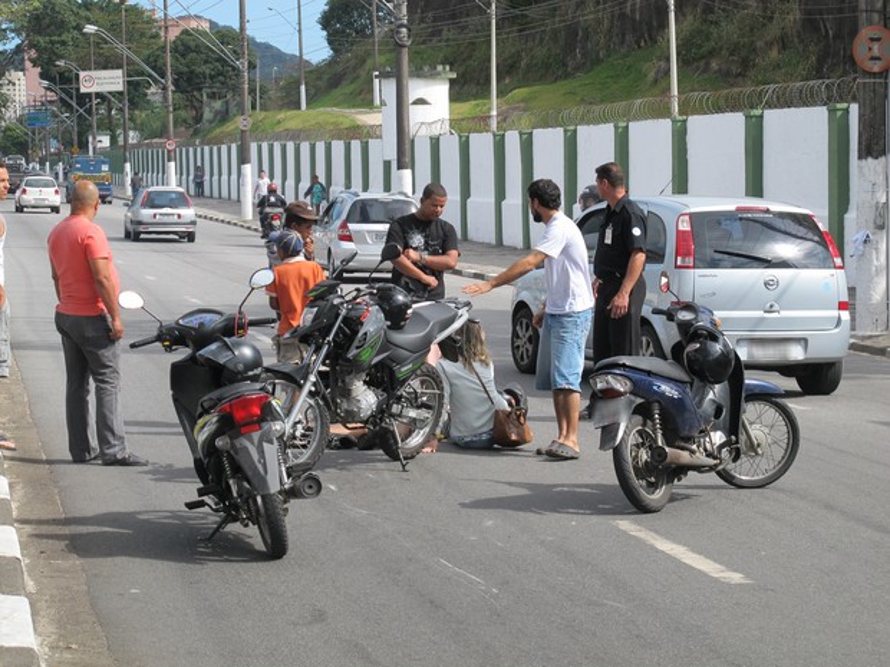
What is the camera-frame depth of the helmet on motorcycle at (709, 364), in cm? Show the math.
Edges: (683, 360), (734, 360)
Physical size across the view ≈ 29.3 cm
Size in the image = 734 − 683 = 51 px
Focal length ≈ 1640 px
Distance from the camera = focal length × physical size ÷ size in the image = 1640 × 29.3 ÷ 51 = 942.2 cm
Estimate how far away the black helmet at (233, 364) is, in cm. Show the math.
Edges: (196, 359), (262, 359)
Physical size across the view ≈ 34.4 cm
Size in the image = 262 − 196 = 66 px
Distance from the camera = focal length × physical size ÷ size in the image = 1640 × 34.4 ÷ 66 = 854.8 cm
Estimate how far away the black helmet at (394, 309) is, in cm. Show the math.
Edges: (380, 284), (402, 328)
Physical size across the view ≈ 30.7 cm
Size in the image = √((402 − 380)² + (328 − 284)²) = 49 px
Distance from the camera = focal length × physical size ÷ size in the image = 1640 × 30.7 ÷ 49 = 1027.5 cm
